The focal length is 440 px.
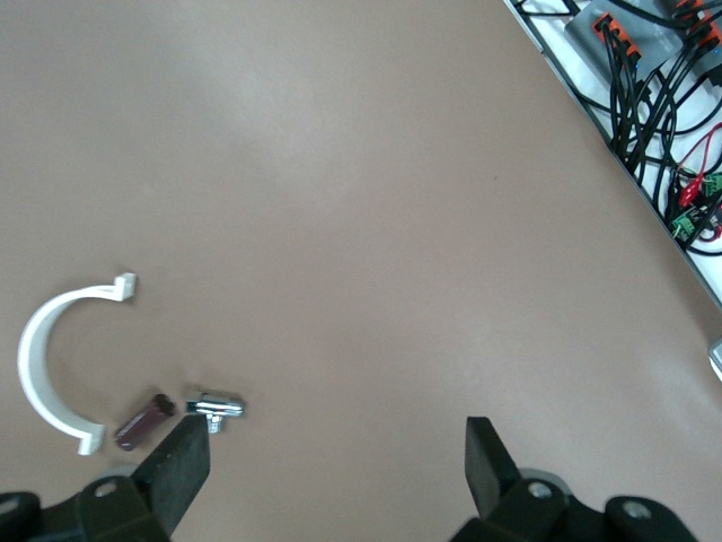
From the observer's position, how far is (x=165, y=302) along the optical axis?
47.4cm

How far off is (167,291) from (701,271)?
23.30 inches

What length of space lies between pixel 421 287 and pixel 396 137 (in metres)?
0.163

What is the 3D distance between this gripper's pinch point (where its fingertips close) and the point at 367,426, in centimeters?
34.3

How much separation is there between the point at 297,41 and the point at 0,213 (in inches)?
14.36

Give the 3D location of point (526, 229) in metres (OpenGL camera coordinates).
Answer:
(0.176, 0.050, -0.476)

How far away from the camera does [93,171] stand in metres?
0.460

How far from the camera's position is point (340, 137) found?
0.463 meters

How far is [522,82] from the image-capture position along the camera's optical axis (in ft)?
1.522

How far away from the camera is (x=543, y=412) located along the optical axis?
49.4cm

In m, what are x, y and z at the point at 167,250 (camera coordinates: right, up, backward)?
(-0.212, 0.028, -0.469)

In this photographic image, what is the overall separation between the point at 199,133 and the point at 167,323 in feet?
0.678

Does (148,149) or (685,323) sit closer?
(148,149)

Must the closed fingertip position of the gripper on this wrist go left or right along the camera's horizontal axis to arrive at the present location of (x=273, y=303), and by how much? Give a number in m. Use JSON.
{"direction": "left", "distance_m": 0.089}

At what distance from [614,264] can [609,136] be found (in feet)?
0.461

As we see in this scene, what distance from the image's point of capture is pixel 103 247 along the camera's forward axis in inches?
18.40

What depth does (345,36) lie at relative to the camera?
0.455 meters

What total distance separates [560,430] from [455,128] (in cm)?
35.9

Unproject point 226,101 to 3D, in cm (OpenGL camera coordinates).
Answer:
(-14.6, 18.4, -45.7)

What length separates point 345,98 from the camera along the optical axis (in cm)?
46.0

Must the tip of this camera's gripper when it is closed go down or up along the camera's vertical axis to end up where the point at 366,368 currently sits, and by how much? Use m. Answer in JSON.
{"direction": "down", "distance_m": 0.040}

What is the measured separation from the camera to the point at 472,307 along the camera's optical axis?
0.482 metres

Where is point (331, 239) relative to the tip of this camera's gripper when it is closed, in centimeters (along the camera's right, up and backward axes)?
(-2.6, 10.1, -30.8)
